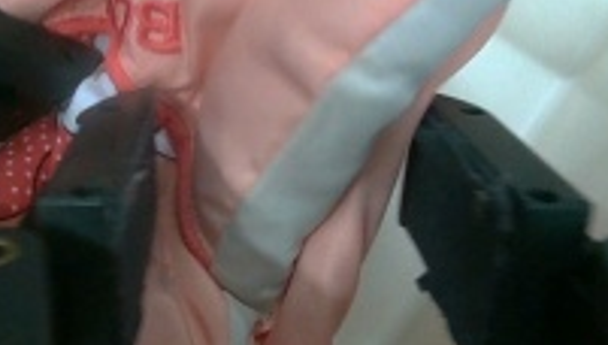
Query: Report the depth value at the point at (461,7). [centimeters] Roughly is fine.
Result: 7
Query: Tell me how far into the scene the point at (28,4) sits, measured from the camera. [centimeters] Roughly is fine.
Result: 10
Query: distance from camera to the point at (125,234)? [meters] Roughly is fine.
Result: 0.07
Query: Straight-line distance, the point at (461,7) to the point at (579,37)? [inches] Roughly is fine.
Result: 7
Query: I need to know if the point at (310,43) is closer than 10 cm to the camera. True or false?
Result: True
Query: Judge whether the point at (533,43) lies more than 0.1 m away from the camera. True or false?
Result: True
